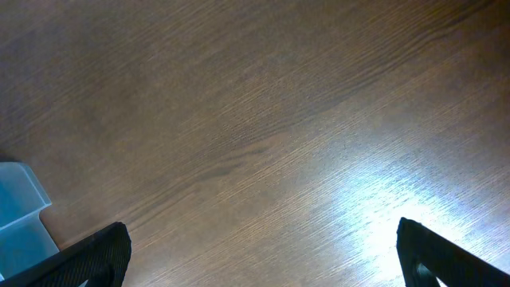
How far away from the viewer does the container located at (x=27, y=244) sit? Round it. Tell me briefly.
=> The z-distance from the camera to the container is 12in.
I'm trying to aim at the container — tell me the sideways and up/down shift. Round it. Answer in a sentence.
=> In the plane normal to the approach direction, the tool must move to align with the container by 10in left and 6in down.
